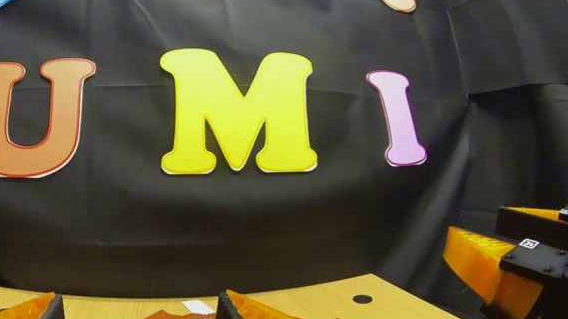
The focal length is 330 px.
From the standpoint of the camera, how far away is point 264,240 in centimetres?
63.9

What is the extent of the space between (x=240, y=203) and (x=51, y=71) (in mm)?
477

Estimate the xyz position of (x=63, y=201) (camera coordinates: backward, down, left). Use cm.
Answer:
(-47.6, 9.1, 39.3)

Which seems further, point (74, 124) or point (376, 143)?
point (376, 143)

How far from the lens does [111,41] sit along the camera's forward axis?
0.530m

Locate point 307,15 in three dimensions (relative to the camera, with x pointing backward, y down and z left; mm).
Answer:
(-703, -378, -86)

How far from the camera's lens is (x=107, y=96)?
52.2cm

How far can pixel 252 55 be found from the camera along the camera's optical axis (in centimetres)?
63.3

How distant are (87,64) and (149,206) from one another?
340 millimetres

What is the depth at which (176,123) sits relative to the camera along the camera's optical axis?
561 millimetres

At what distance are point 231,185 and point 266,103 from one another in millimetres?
197

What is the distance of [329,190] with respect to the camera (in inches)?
27.23

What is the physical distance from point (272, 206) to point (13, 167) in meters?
0.518

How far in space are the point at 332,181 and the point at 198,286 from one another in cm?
36.8

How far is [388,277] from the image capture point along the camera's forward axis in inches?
30.22

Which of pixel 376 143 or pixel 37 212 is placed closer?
pixel 37 212

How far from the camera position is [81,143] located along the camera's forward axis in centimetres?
49.6

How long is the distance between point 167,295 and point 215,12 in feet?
2.202

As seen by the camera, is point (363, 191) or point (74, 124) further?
point (363, 191)

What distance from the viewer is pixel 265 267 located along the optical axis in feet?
2.103

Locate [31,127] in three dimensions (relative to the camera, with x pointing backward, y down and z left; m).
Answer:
(-0.453, -0.073, 0.457)
